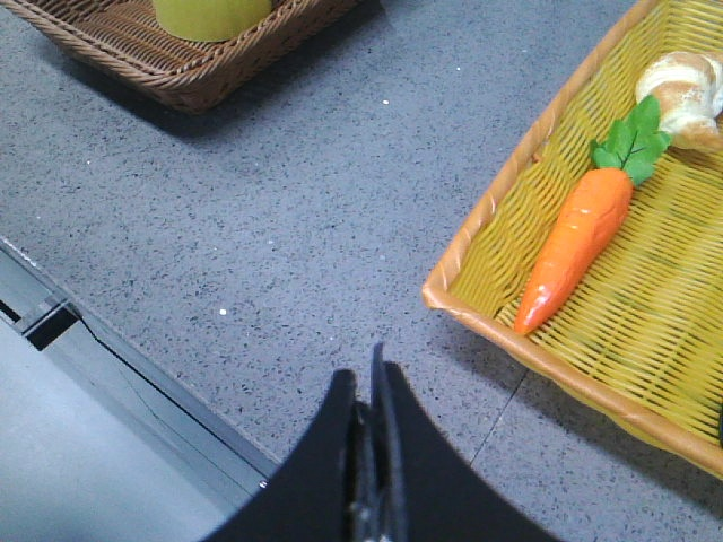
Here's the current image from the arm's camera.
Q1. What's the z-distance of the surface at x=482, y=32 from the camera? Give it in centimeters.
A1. Maybe 55.2 cm.

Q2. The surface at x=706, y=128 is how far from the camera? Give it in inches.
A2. Approximately 15.8 in.

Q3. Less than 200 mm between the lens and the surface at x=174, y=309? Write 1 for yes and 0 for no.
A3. 0

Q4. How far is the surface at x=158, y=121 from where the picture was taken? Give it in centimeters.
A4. The camera is 46.7 cm from the surface at x=158, y=121.

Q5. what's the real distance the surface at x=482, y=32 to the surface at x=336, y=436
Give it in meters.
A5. The distance is about 0.545 m.

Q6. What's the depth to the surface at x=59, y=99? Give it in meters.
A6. The depth is 0.481 m.

